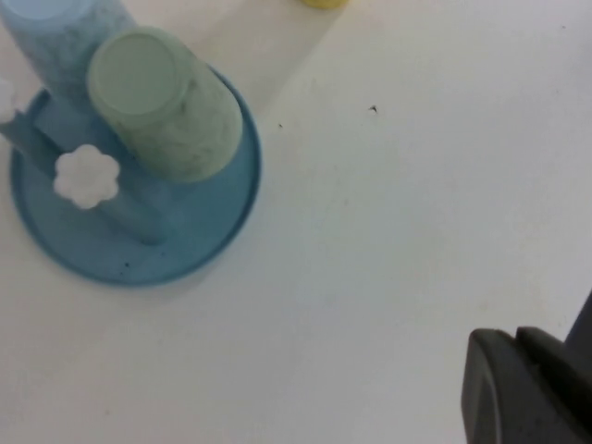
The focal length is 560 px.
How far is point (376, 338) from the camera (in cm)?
40.6
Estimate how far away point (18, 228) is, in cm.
42.5
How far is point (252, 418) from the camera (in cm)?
39.5
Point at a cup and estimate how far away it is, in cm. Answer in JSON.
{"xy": [176, 116], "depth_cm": 29.4}
